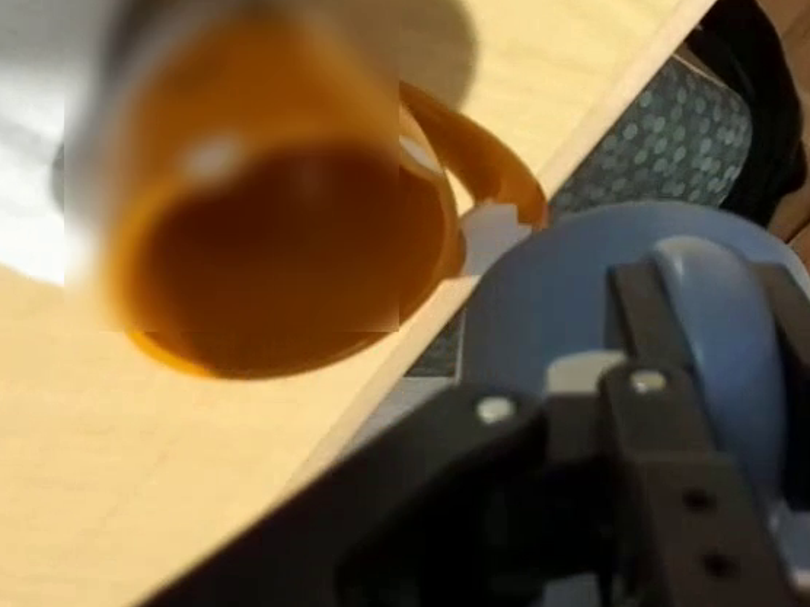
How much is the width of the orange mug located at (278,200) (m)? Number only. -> 0.094
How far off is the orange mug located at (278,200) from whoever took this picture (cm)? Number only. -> 31.5
